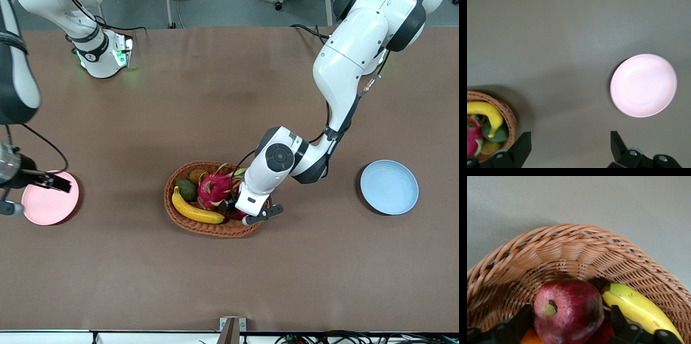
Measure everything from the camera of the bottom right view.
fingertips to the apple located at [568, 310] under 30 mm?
no

